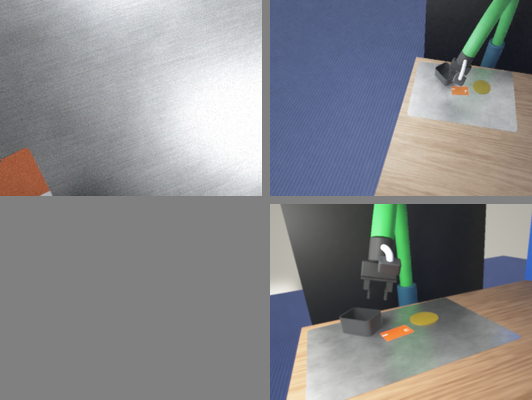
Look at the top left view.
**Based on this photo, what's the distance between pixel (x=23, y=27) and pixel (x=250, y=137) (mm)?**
Around 177 mm, point to point.

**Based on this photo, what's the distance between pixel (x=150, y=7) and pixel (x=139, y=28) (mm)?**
Around 14 mm, point to point.

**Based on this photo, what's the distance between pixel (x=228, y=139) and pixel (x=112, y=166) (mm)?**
Around 88 mm, point to point.

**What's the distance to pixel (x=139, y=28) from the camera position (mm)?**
About 221 mm from the camera.

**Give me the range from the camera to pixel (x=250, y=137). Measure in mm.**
Looks like 268 mm.

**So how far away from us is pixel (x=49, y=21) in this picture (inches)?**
Maybe 7.8 in.

